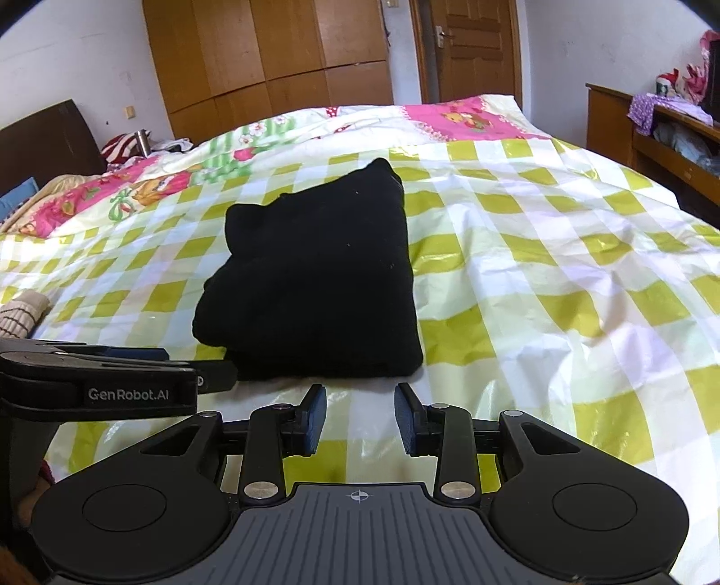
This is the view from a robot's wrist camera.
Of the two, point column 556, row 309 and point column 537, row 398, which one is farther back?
The more distant is point column 556, row 309.

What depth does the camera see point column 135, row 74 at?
Its depth is about 57.7 inches.

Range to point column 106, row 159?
Estimated at 49.4 inches.

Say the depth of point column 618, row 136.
Looks like 34.1 inches.

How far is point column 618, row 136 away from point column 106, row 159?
Somewhere around 93.2 inches.

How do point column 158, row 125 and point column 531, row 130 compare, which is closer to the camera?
Should be point column 531, row 130.

